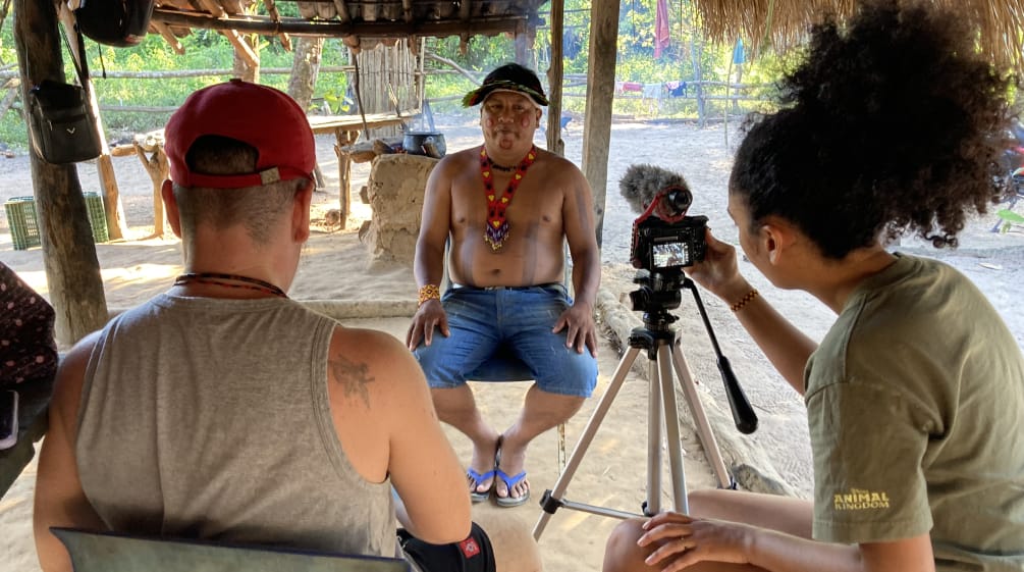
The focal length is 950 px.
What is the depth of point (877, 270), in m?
1.288
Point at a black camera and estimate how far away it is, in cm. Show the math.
Position in the image: (668, 234)
Edges: (648, 270), (691, 196)
Span in the image = sqrt((691 - 648)^2 + (270 - 196)^2) = 86 px
Actual span ≈ 15.5 cm
Depth = focal length * actual span / span in the image = 950 * 15.5 / 86 = 171.2 cm
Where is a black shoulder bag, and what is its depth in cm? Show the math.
Position in the image: (63, 117)
Edges: (61, 163), (75, 26)
Span in the image = sqrt((75 - 61)^2 + (163 - 26)^2) = 138 px
Actual span ≈ 43.1 cm
Depth = focal length * actual span / span in the image = 950 * 43.1 / 138 = 296.7 cm
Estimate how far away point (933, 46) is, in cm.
122.1
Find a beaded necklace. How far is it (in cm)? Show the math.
Position in the image: (232, 277)
Edges: (175, 277), (286, 295)
Span in the image = sqrt((286 - 175)^2 + (295 - 277)^2) = 112 px
Actual span ≈ 14.3 cm
Depth = focal length * actual span / span in the image = 950 * 14.3 / 112 = 121.3 cm
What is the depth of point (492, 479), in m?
2.472
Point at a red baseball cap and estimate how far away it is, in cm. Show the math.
Position in the image: (245, 126)
Edges: (165, 128), (313, 139)
Span in the image = sqrt((313 - 165)^2 + (139 - 128)^2) = 148 px
Actual span ≈ 18.7 cm
Depth = focal length * actual span / span in the image = 950 * 18.7 / 148 = 120.0 cm
